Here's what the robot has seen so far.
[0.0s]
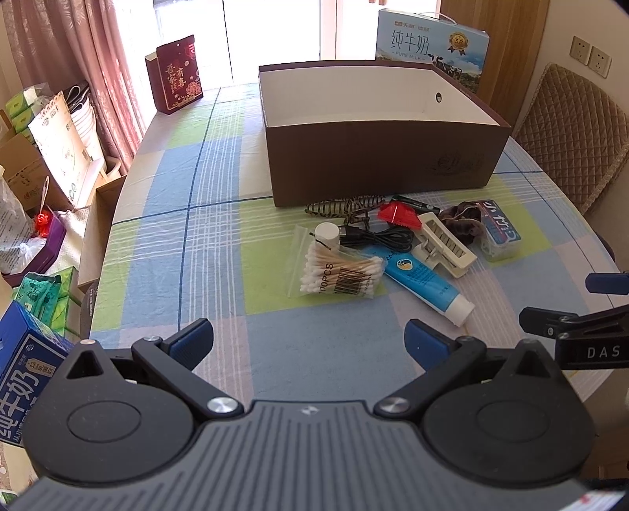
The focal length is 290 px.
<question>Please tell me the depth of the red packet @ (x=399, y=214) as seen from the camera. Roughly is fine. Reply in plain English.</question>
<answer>From where the picture was taken, the red packet @ (x=399, y=214) is about 32 cm away.</answer>
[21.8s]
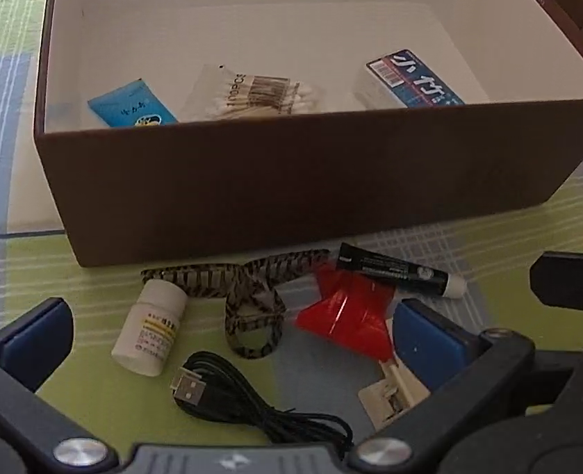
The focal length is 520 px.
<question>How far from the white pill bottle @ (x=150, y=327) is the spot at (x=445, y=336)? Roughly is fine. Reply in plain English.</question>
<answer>The estimated distance from the white pill bottle @ (x=150, y=327) to the spot at (x=445, y=336) is 17 cm.</answer>
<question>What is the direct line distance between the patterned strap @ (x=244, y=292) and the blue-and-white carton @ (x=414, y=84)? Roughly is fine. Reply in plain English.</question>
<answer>The patterned strap @ (x=244, y=292) and the blue-and-white carton @ (x=414, y=84) sit about 20 cm from each other.</answer>
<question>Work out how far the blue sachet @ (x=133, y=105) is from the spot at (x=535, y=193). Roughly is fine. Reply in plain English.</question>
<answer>The distance of the blue sachet @ (x=133, y=105) from the spot at (x=535, y=193) is about 29 cm.</answer>
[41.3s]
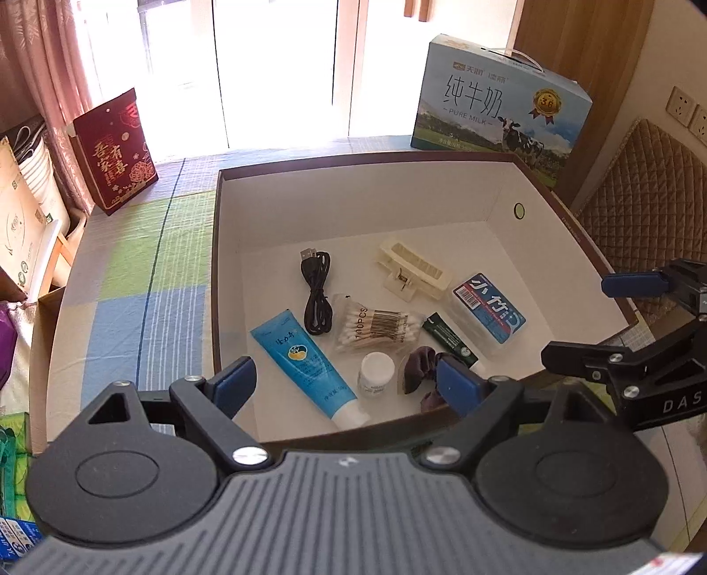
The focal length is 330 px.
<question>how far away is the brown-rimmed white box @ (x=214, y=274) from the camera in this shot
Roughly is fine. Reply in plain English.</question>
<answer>The brown-rimmed white box @ (x=214, y=274) has a depth from the camera of 22 cm.</answer>
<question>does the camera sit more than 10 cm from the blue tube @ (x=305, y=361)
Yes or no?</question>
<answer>Yes</answer>
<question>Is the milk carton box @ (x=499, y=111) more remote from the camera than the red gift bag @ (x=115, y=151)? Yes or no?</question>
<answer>Yes</answer>
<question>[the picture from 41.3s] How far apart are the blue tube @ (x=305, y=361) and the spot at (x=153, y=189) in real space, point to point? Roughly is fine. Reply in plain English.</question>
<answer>The Euclidean distance from the blue tube @ (x=305, y=361) to the spot at (x=153, y=189) measures 37 cm.</answer>
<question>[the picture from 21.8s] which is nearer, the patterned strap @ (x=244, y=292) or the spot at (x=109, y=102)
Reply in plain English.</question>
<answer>Of the patterned strap @ (x=244, y=292) and the spot at (x=109, y=102), nearest the camera position is the patterned strap @ (x=244, y=292).</answer>
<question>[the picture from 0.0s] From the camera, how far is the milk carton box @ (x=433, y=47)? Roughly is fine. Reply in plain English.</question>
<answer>By my estimate, the milk carton box @ (x=433, y=47) is 52 cm from the camera.</answer>
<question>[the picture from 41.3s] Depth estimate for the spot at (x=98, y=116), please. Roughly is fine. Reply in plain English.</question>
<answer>The spot at (x=98, y=116) appears at a camera distance of 29 cm.</answer>
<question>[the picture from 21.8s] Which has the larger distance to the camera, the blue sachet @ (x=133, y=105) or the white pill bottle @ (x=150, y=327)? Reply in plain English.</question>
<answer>Of the two, the blue sachet @ (x=133, y=105) and the white pill bottle @ (x=150, y=327), the farther is the blue sachet.</answer>
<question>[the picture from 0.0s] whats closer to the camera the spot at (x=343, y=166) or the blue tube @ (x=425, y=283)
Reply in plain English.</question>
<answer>The nearer to the camera, of the spot at (x=343, y=166) and the blue tube @ (x=425, y=283), is the blue tube @ (x=425, y=283).</answer>
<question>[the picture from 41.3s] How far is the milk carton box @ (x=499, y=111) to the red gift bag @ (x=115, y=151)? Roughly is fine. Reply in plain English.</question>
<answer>In the real scene, the milk carton box @ (x=499, y=111) and the red gift bag @ (x=115, y=151) are separated by 57 cm, point to point.</answer>
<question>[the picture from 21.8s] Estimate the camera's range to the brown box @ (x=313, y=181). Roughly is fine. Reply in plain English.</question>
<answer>The distance from the camera to the brown box @ (x=313, y=181) is 25 cm.</answer>
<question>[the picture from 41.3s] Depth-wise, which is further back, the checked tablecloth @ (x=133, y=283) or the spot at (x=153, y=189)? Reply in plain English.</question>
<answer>Comparing the spot at (x=153, y=189) and the checked tablecloth @ (x=133, y=283), the more distant object is the spot at (x=153, y=189).</answer>
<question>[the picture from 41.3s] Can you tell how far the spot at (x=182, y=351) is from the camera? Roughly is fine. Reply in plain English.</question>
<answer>The depth of the spot at (x=182, y=351) is 29 cm.</answer>
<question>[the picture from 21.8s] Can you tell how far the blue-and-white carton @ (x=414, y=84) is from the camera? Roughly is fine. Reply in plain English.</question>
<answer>The camera sees the blue-and-white carton @ (x=414, y=84) at a depth of 36 cm.</answer>
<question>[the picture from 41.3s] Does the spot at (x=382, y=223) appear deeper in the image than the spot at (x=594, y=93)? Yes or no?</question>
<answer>No</answer>
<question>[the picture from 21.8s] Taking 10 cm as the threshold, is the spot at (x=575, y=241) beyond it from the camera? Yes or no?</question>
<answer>Yes</answer>
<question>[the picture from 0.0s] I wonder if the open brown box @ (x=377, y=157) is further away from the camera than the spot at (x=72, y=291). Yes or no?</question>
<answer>No</answer>
